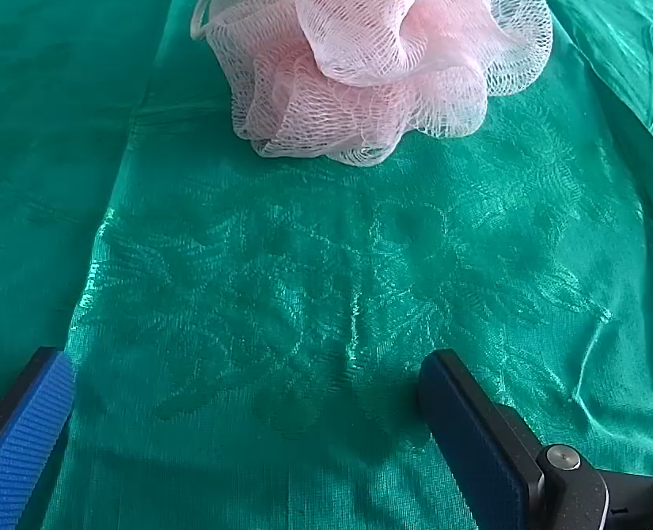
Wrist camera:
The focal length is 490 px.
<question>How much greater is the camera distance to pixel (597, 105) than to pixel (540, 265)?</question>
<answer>Around 57 mm, I think.</answer>
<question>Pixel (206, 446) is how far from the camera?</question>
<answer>Roughly 108 mm.</answer>
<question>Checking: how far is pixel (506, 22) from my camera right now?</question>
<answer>Roughly 141 mm from the viewpoint.</answer>
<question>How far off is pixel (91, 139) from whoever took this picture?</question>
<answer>About 157 mm from the camera.</answer>
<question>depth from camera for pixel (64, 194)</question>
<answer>The camera is 142 mm from pixel (64, 194).</answer>
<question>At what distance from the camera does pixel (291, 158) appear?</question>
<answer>Estimated at 161 mm.</answer>
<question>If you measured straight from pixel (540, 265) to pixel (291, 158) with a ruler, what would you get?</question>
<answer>They're about 90 mm apart.</answer>
